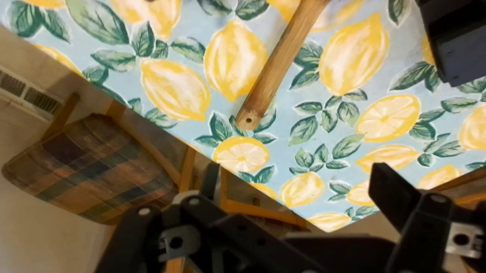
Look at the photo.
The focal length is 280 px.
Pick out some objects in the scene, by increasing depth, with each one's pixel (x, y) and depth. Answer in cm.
1. black plastic object: [455, 30], 24.0 cm
2. wooden handle: [264, 88], 30.1 cm
3. lemon print tablecloth: [364, 88], 31.9 cm
4. plaid seat cushion: [93, 169], 84.4 cm
5. white floor vent: [28, 97], 119.4 cm

